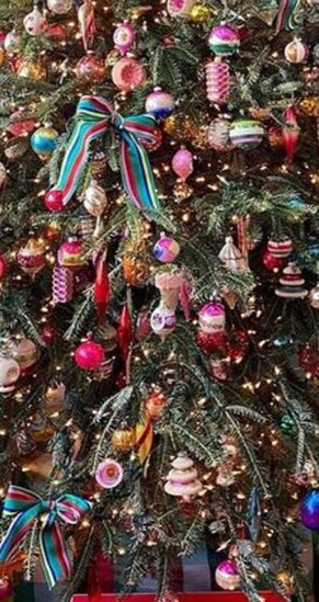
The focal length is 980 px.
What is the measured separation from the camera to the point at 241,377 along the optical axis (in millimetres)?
1767

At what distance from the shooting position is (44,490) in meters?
1.83

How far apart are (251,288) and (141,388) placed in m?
0.26

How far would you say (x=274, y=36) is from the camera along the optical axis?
174cm

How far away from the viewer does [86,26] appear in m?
1.62

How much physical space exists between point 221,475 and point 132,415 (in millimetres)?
178

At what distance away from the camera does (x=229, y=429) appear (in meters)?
1.62

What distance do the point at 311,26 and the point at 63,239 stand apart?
59 centimetres

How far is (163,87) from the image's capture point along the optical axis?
5.31 ft

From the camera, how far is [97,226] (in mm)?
1630

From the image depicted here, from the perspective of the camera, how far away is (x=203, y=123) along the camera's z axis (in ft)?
5.47

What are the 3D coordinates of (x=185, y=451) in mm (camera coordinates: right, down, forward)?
(43, 246, 1630)

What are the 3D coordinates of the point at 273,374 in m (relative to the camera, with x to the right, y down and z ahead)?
(0.20, 0.13, 1.76)

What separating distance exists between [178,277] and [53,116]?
0.39 metres

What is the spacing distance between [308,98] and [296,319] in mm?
402

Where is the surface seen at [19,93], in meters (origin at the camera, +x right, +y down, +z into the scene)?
(-0.25, -0.36, 1.69)

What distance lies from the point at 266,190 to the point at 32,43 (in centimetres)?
48

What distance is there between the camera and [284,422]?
5.73ft
